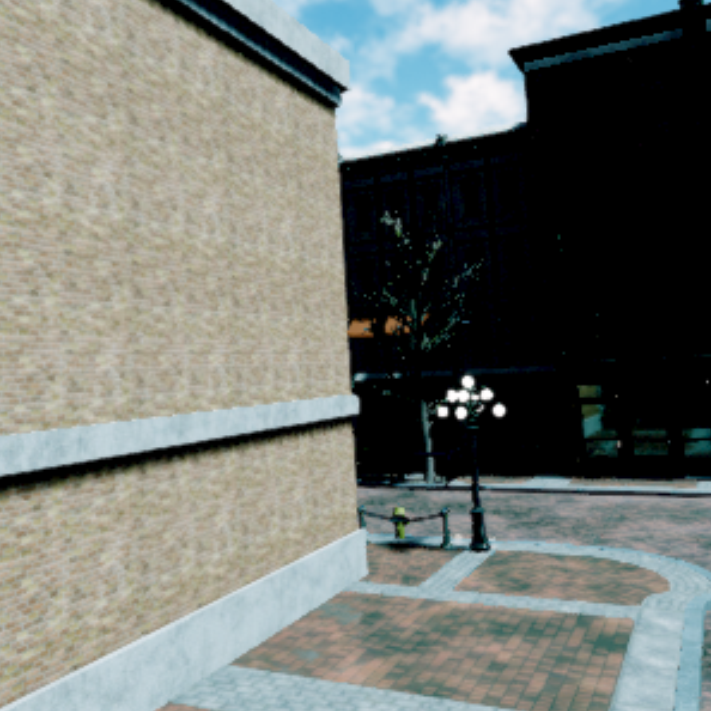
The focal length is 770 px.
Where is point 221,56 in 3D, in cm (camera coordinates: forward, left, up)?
(1176, 218, 481)

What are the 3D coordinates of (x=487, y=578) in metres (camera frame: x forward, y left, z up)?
(14.95, -2.39, -4.09)

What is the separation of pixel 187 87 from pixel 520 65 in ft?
64.9

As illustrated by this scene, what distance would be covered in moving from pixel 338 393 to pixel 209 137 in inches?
227

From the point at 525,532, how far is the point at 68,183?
14.4 metres

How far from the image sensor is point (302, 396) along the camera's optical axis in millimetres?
13667

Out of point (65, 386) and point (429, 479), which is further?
point (429, 479)

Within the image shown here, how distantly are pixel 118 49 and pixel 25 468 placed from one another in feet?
17.8

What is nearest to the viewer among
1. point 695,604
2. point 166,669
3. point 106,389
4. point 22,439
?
point 22,439

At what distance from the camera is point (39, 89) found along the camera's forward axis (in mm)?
8309

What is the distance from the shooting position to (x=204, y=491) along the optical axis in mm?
10895

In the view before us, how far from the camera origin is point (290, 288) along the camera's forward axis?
13.5 m

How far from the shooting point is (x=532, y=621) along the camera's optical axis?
12469 millimetres

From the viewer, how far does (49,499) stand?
830 cm

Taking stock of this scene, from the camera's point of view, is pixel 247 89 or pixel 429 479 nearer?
pixel 247 89

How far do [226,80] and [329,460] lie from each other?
23.1ft

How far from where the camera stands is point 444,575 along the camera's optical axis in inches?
596

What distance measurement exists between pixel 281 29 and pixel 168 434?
7.53 meters

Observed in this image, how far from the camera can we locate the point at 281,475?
1286 centimetres

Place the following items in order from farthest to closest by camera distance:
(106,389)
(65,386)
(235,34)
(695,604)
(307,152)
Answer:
(307,152), (695,604), (235,34), (106,389), (65,386)

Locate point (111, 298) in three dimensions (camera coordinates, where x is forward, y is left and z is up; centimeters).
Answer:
(928, 306, 74)

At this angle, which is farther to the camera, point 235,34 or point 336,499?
point 336,499

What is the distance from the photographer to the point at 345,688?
1008 cm
